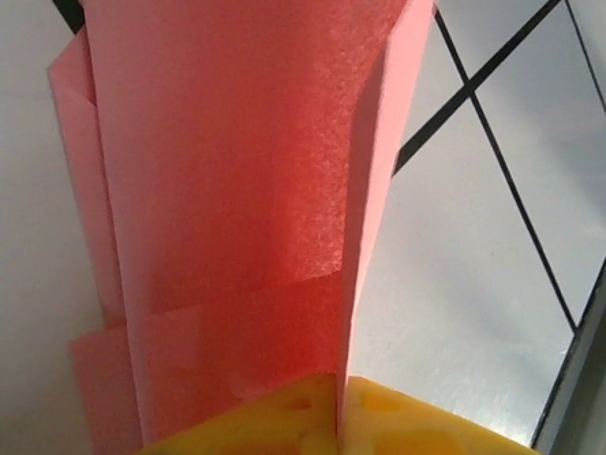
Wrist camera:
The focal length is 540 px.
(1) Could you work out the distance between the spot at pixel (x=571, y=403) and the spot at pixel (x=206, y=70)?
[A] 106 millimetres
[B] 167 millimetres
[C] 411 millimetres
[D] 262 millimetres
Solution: B
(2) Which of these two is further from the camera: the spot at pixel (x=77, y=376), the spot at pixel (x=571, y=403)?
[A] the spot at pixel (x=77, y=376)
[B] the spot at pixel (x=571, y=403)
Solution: B
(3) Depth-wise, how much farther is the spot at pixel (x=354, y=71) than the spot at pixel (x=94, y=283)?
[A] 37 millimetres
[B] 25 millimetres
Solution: A
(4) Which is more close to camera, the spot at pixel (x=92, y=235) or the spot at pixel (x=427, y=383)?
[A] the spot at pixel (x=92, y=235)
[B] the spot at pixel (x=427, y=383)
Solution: A
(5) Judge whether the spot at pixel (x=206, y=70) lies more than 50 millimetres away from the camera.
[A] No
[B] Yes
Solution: B
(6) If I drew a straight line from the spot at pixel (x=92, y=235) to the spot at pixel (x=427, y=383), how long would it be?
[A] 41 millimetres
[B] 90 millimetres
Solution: B
